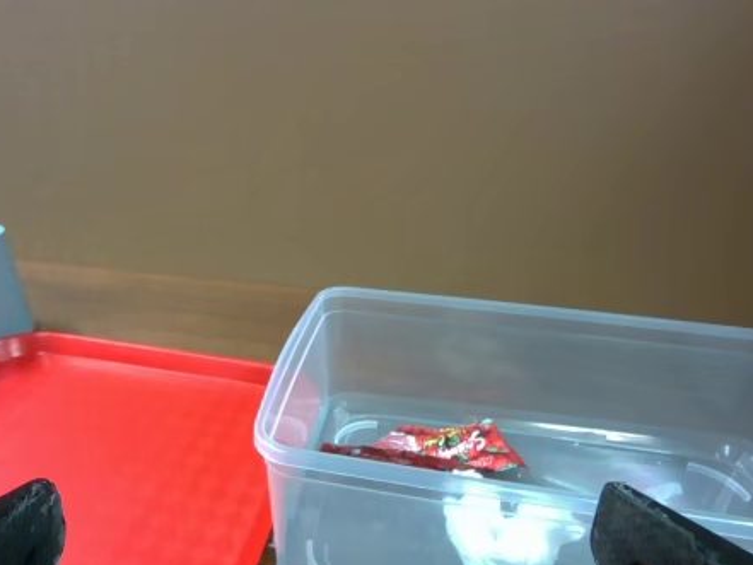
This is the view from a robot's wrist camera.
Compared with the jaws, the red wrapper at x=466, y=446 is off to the right.
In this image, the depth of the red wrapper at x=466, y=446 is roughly 373 millimetres.
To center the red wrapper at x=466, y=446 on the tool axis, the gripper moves 92 millimetres to the right and 170 millimetres down.
